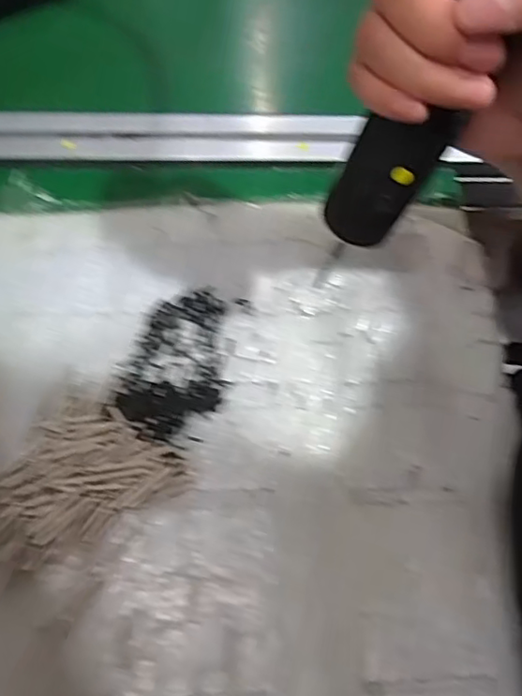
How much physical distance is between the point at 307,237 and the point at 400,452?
13.6 cm

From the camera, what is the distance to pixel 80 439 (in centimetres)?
32.0

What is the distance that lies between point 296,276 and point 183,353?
0.08 meters

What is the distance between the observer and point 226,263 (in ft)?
1.18

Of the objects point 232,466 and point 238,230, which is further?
point 238,230

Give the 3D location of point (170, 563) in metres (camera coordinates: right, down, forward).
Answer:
(-0.045, 0.100, 0.312)

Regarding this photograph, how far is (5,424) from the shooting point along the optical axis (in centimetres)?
32.5

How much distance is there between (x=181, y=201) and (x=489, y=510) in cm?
24.8

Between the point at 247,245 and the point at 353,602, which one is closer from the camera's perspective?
the point at 353,602

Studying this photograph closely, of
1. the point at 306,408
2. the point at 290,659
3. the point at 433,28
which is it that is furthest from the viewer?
the point at 306,408

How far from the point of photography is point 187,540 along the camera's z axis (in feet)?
1.04

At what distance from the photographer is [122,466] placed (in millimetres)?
318

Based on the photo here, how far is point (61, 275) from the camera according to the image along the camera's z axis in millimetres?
352

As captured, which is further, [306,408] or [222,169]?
[222,169]

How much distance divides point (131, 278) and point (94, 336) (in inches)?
1.62

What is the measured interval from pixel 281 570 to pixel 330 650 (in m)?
0.04

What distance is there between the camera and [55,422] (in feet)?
1.06

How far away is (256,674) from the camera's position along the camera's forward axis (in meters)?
0.30

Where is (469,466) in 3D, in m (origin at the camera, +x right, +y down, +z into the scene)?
(0.108, 0.056, 0.331)

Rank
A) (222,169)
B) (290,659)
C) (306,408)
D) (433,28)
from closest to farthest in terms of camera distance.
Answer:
1. (433,28)
2. (290,659)
3. (306,408)
4. (222,169)

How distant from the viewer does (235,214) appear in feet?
1.22

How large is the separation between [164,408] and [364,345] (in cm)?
11.9

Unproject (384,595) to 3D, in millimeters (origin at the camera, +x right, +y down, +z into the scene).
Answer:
(58, 112, 314)
